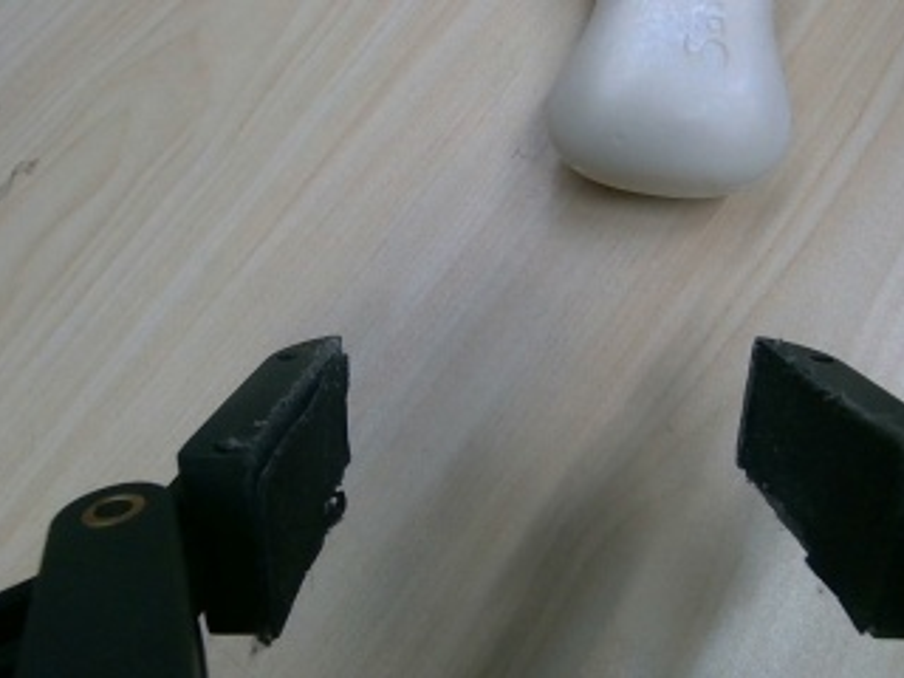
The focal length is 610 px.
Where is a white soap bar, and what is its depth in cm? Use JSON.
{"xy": [668, 105], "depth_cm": 12.1}
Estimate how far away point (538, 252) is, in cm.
14.7
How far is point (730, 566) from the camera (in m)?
0.125
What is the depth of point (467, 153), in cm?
15.6
